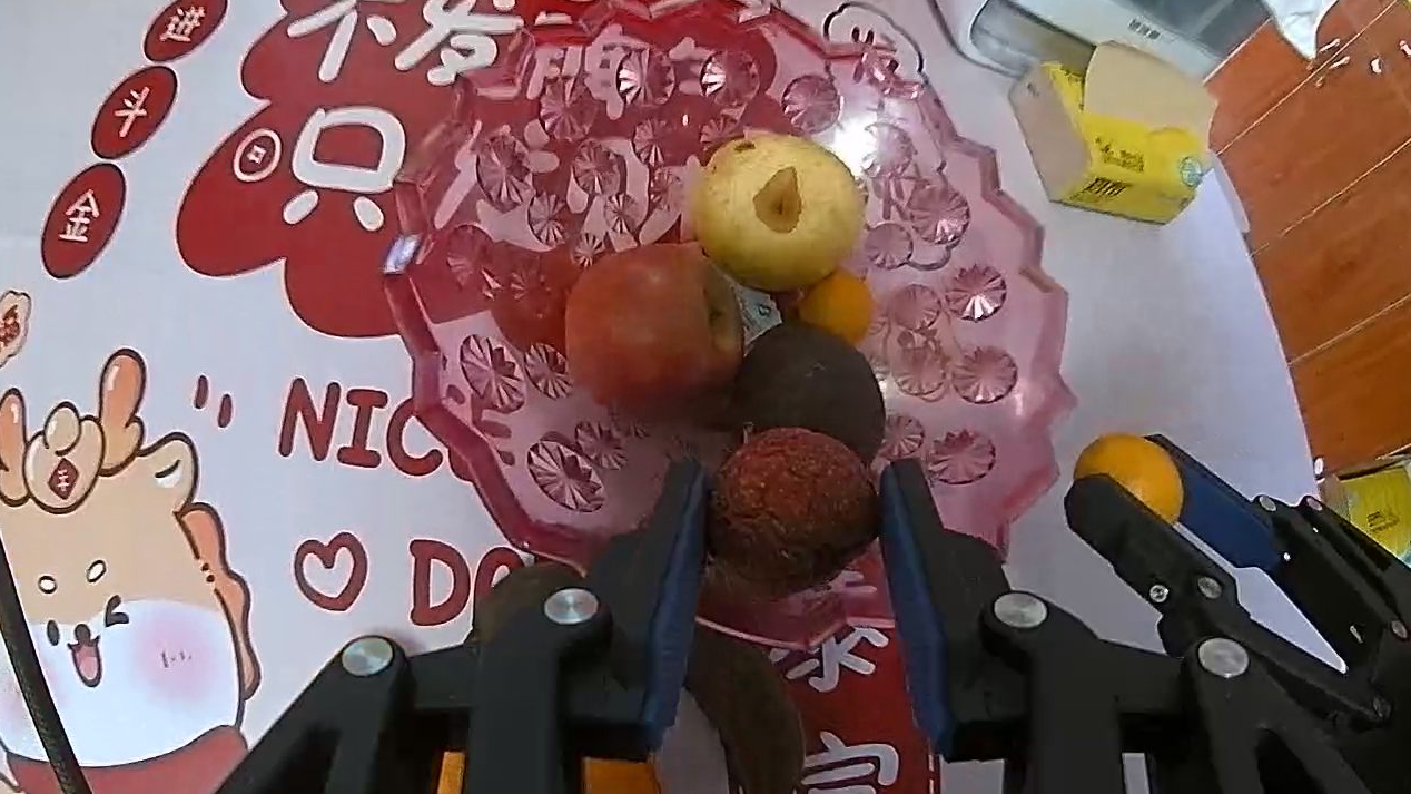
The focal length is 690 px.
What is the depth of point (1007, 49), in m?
0.471
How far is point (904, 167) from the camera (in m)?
0.333
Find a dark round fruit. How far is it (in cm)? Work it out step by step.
Location: (809, 379)
Opposite edges: (741, 365), (884, 408)
Size in pixels = sqrt((884 - 741)^2 + (408 - 365)^2) = 149 px
Physical size ≈ 5.3 cm
Depth = focal length * physical size / size in pixels = 690 * 5.3 / 149 = 24.5 cm
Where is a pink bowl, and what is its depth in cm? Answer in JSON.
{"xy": [568, 153], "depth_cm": 27.5}
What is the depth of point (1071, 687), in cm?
6.1
